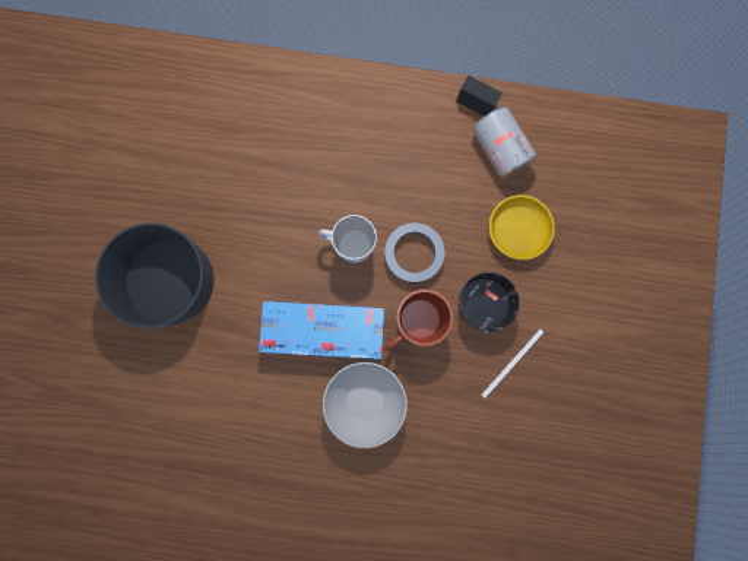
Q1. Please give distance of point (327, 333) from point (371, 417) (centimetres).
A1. 17 cm

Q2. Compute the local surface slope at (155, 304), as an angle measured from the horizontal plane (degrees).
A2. 0°

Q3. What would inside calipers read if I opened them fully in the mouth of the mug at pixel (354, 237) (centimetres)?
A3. 7 cm

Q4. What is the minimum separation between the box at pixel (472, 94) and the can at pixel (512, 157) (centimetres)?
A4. 1 cm

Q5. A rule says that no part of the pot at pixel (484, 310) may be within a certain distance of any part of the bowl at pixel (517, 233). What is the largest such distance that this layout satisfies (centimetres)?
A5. 4 cm

